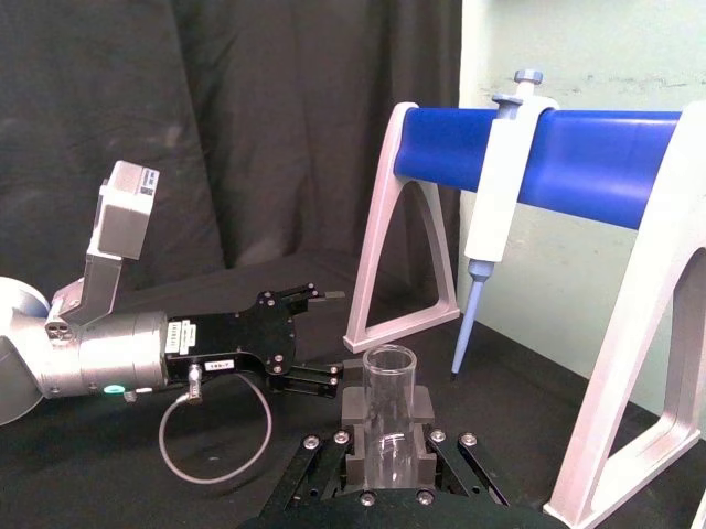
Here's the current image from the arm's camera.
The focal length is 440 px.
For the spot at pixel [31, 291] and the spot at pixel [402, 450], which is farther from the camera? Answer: The spot at pixel [31, 291].
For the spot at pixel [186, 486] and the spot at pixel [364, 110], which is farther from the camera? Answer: The spot at pixel [364, 110].
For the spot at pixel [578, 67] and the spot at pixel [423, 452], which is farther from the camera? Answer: The spot at pixel [578, 67].
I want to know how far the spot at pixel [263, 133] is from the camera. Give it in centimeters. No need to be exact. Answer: Roughly 74cm.
